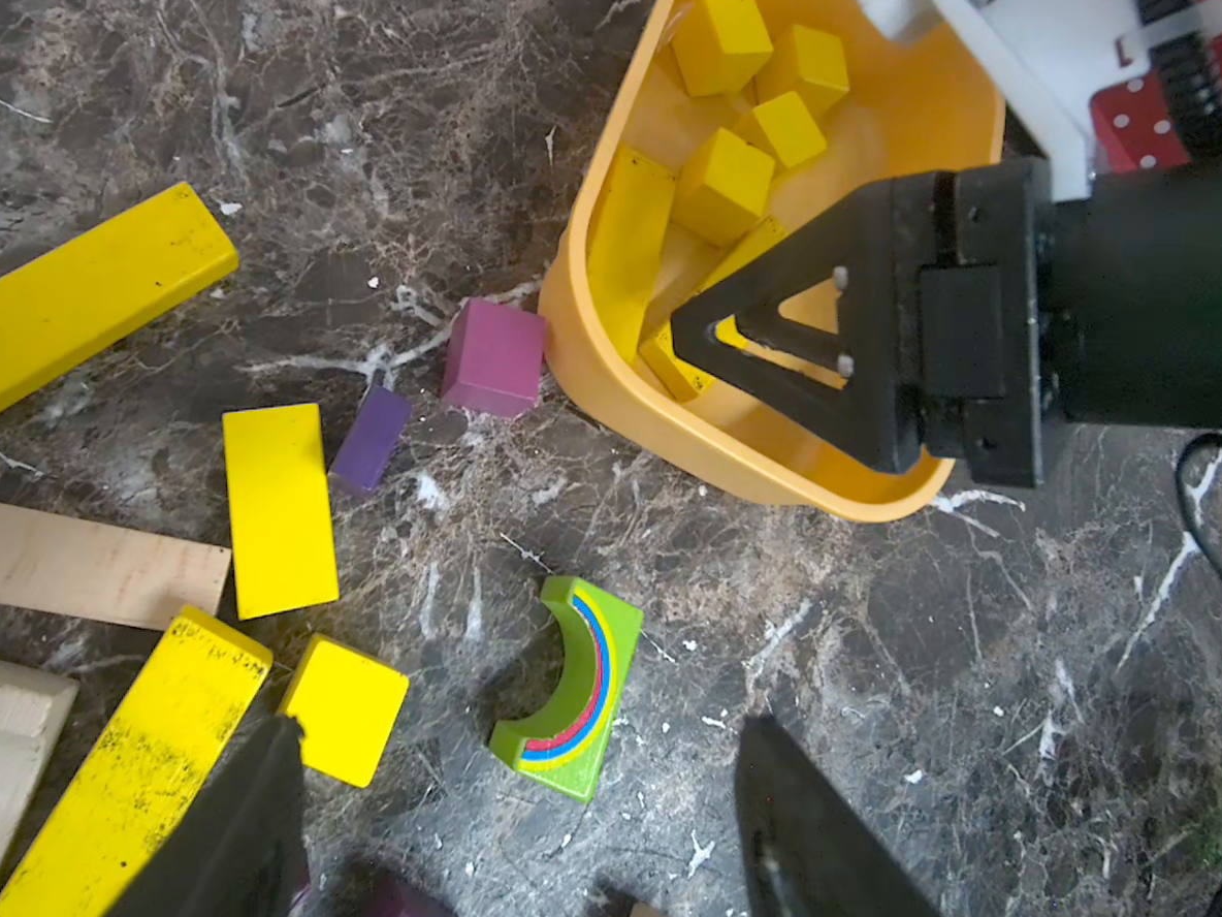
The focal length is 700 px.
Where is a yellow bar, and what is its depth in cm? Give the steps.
Pixel: (21, 330)
Opposite edges: (46, 254), (103, 348)
Apparent size = sqrt((103 - 46)**2 + (348 - 254)**2) = 110 px
True size ~ 3.3 cm
Depth = focal length * true size / apparent size = 700 * 3.3 / 110 = 21.0 cm
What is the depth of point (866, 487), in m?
0.26
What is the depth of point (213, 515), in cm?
22.8
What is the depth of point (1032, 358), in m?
0.14
